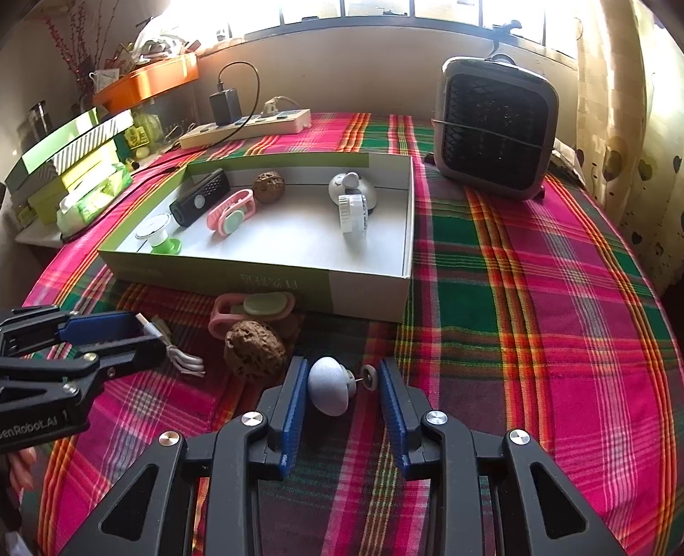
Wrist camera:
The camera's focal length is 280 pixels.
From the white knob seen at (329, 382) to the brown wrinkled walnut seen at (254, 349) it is 1.4in.
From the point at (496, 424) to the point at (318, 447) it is 3.3in.
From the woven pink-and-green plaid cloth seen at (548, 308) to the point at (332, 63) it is 22.7in.
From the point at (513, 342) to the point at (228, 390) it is 6.1in.
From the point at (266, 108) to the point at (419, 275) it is 16.3in.
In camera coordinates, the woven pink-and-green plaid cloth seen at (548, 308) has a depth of 5.7in.
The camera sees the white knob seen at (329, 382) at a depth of 4.0in.
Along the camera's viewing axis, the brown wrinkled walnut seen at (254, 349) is 4.5in out.
